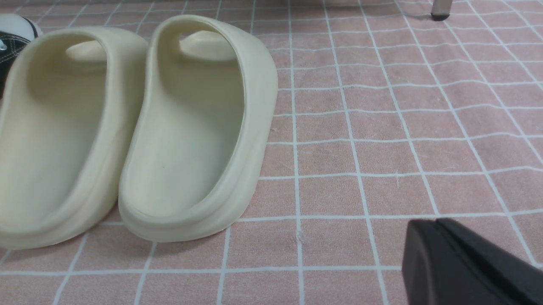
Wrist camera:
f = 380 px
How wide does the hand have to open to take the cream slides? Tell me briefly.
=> My estimate is 10.0 cm.
